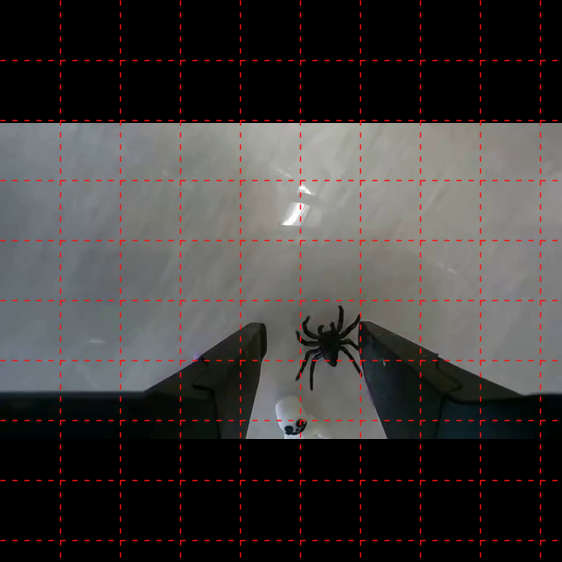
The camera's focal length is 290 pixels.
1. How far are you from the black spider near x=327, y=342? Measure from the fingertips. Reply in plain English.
The black spider near x=327, y=342 is located 11 mm from the end effector's fingertips.
